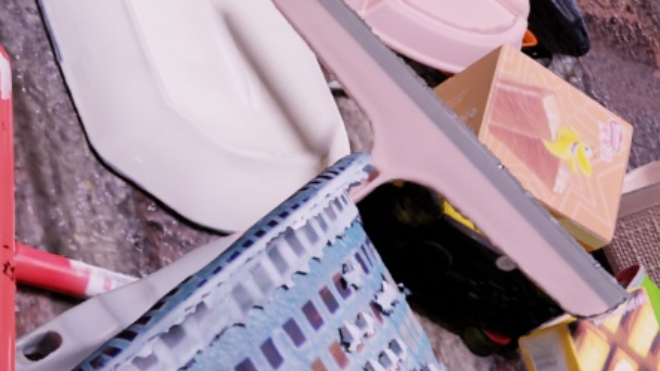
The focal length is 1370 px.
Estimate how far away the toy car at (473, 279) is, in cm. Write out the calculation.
Edges: (366, 197), (520, 337)
Physical size ≈ 10.7 cm
Apparent size = √((520 − 366)² + (337 − 197)²) = 208 px
Distance = focal length × physical size ÷ apparent size = 1370 × 10.7 ÷ 208 = 70.5 cm
